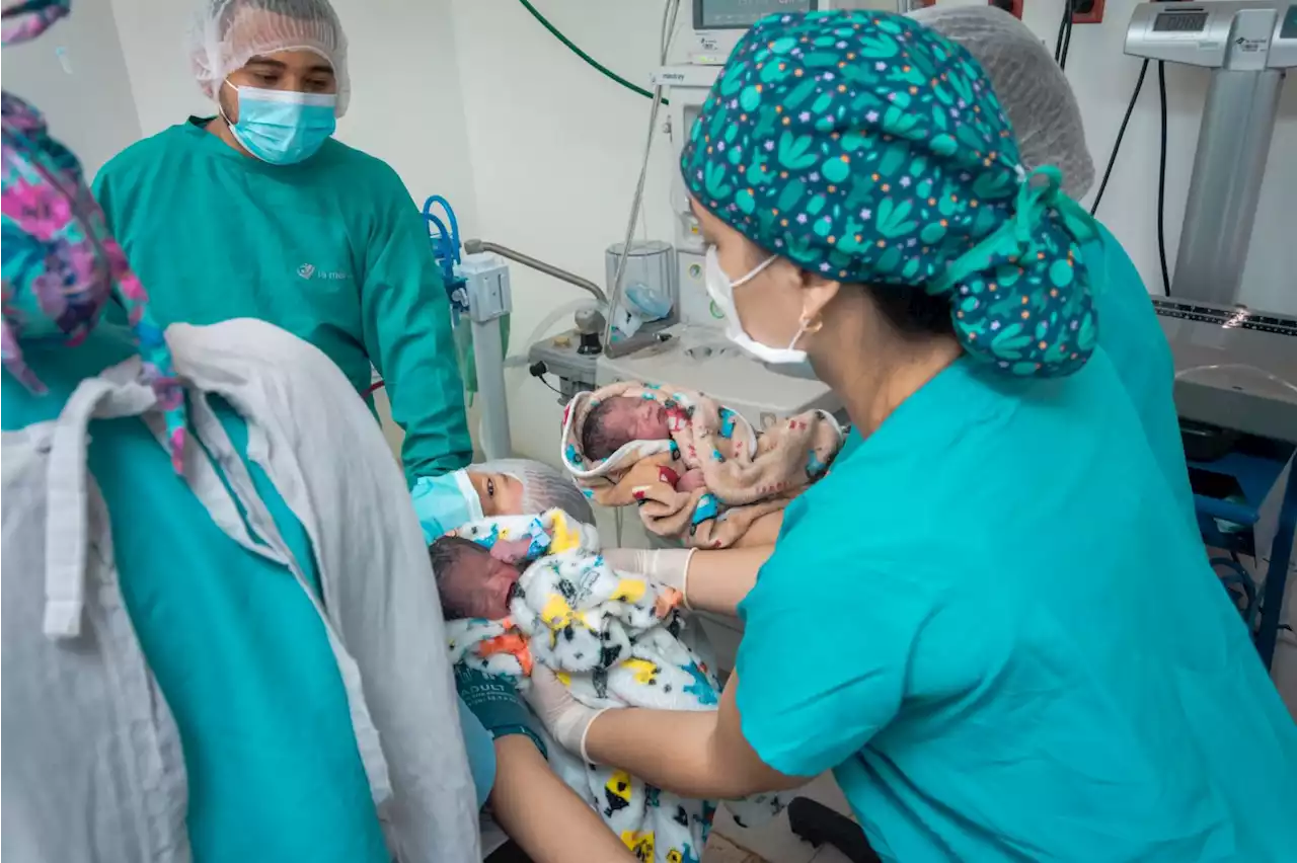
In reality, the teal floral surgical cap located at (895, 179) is nineteen centimetres wide.
